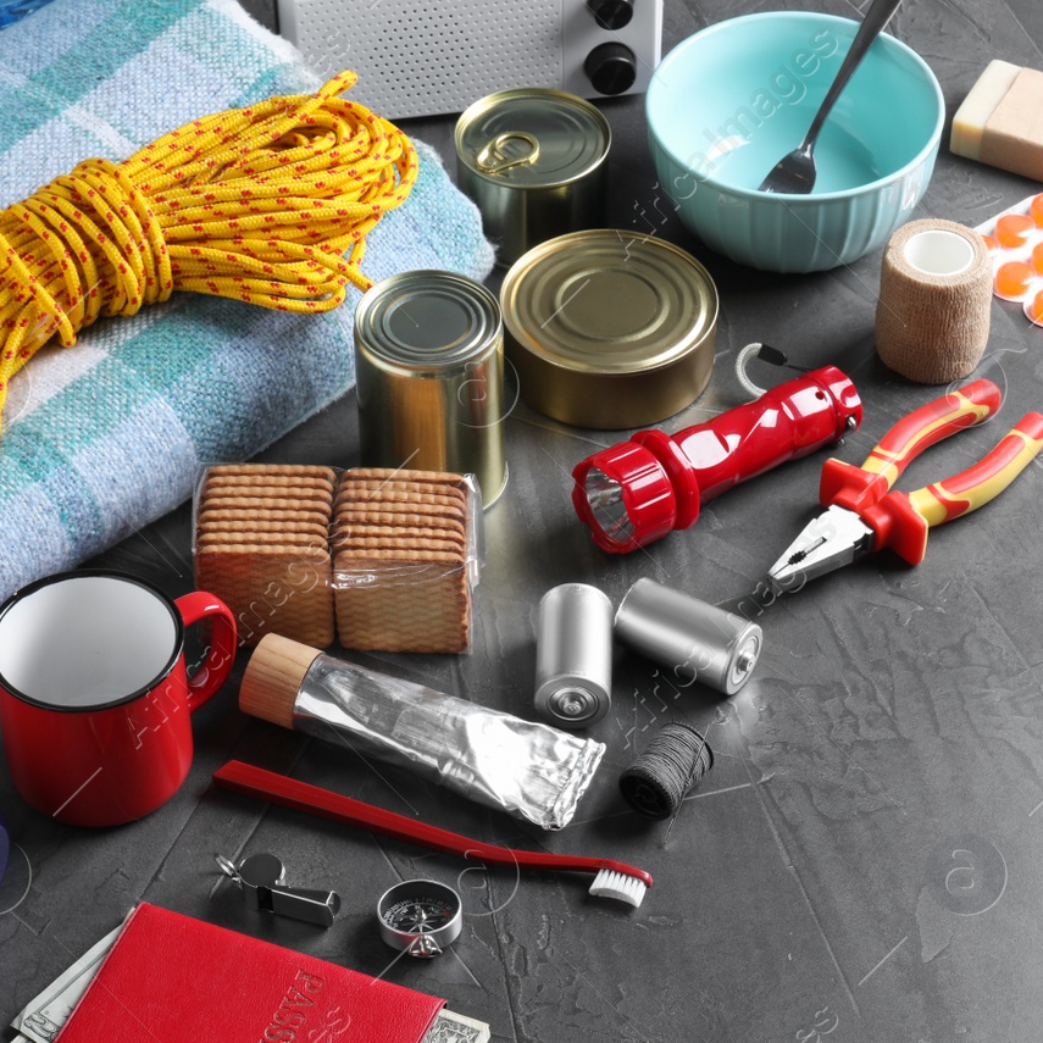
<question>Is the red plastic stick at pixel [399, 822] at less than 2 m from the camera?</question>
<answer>yes</answer>
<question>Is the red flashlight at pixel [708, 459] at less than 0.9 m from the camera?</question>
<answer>no</answer>
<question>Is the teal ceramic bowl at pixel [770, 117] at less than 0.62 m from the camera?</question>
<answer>no</answer>
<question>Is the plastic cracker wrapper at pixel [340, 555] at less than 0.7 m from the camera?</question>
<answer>no</answer>
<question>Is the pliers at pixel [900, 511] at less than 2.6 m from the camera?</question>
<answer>yes</answer>
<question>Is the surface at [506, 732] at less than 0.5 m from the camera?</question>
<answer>no</answer>
